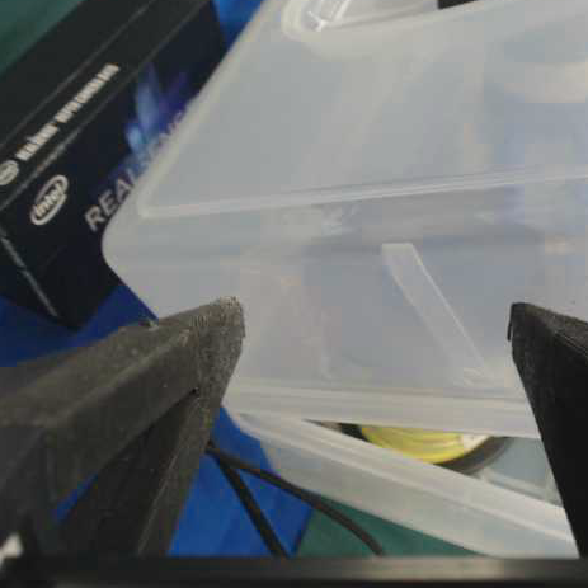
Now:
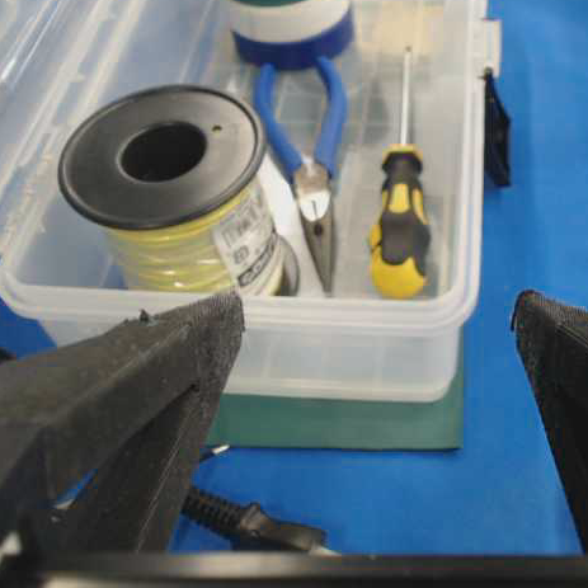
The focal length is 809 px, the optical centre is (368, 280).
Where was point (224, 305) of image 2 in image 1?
on the gripper
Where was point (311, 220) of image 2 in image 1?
hidden
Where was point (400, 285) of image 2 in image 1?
out of view
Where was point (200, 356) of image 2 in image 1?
on the gripper
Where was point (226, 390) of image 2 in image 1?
[424, 538]
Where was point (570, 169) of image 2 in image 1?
out of view
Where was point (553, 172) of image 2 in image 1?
out of view
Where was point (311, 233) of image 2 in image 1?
hidden
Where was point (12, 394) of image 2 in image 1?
on the gripper
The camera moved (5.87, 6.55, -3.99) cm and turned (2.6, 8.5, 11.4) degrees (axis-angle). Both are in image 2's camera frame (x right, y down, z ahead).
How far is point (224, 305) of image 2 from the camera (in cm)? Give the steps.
Same point in image 1: it moves with the camera, so can't triangulate
Depth: about 15.5 cm
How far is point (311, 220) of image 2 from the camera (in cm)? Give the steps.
Same point in image 1: hidden, so can't triangulate
Depth: about 39.7 cm
